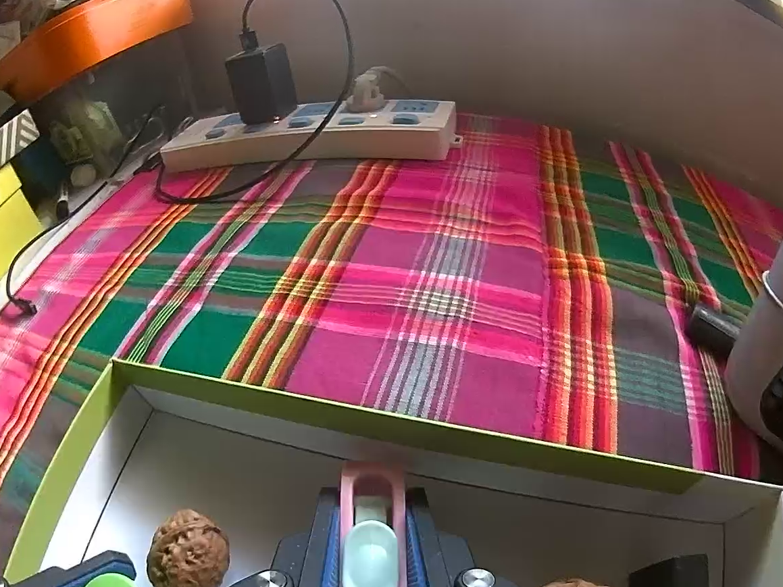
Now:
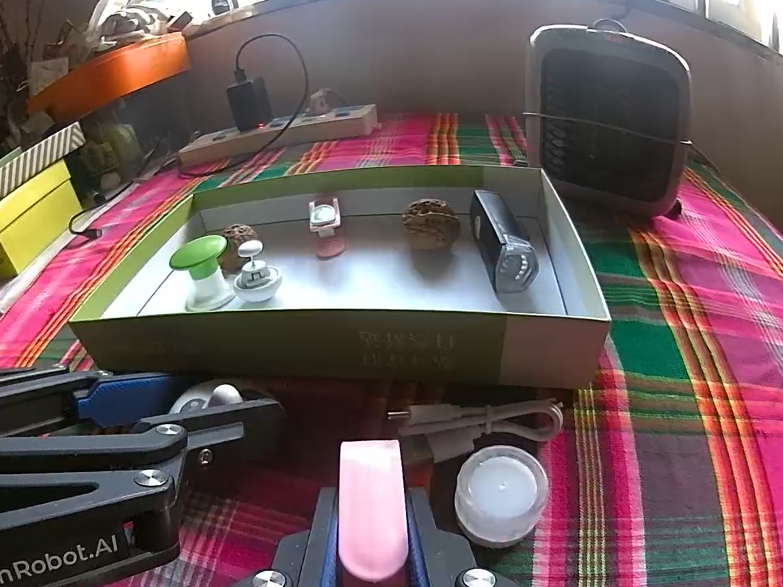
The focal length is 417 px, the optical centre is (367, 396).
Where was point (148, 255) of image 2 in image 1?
[50, 528]
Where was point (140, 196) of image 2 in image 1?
[100, 227]
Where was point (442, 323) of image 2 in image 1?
out of view
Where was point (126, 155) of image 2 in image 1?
[100, 144]
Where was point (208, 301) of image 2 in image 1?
out of view
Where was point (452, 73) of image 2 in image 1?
[568, 70]
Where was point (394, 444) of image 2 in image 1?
out of view
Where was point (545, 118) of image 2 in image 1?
out of view
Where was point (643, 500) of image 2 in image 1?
out of view
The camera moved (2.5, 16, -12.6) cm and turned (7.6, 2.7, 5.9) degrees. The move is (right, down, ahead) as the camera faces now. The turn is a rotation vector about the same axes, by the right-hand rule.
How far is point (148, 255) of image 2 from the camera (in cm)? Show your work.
Same point in image 1: (50, 528)
Lens distortion: too large to triangulate
Depth ≈ 22.4 cm
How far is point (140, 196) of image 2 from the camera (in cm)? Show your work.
Same point in image 1: (100, 227)
Lens distortion: too large to triangulate
Depth ≈ 41.1 cm
